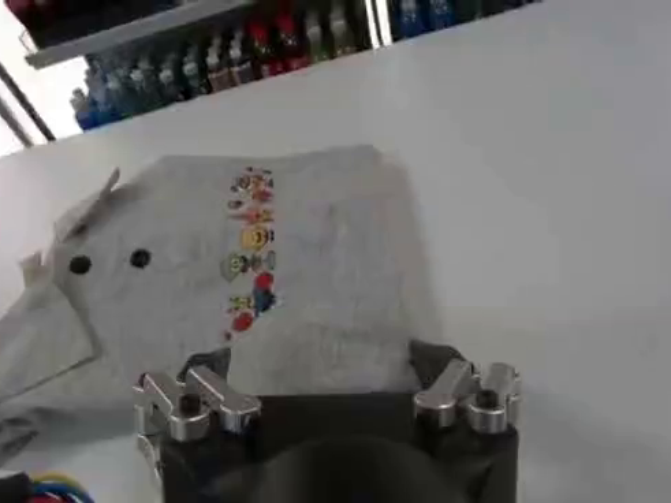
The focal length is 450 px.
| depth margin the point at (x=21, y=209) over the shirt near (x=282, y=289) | 19 cm |
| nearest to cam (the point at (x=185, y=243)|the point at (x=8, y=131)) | The point at (x=185, y=243) |
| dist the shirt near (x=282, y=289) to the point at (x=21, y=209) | 36 cm |
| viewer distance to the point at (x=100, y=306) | 27 cm |
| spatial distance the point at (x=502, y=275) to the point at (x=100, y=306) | 24 cm |
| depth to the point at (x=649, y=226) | 27 cm |
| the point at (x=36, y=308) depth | 27 cm |
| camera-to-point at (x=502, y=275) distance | 27 cm |
